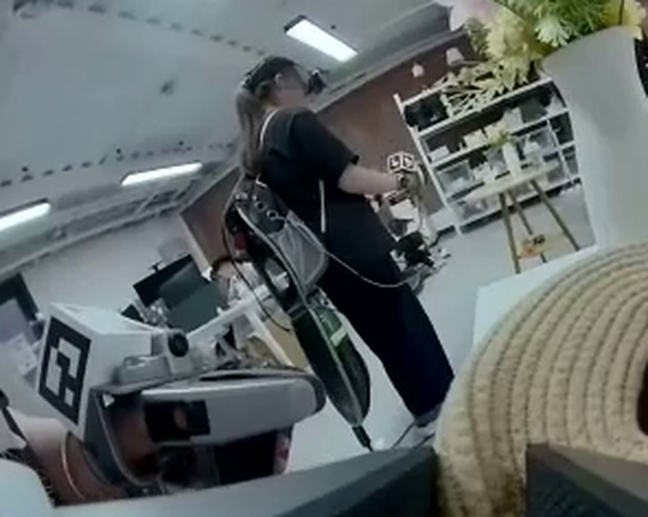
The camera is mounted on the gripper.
Taking the spot at pixel (515, 29) as the reference, the spot at pixel (349, 3) is farther away by 3.025 m.
In this image, the depth of the spot at pixel (533, 58) is roughly 0.197 m.
The scene depth at the spot at pixel (467, 152) is 4.017 m.
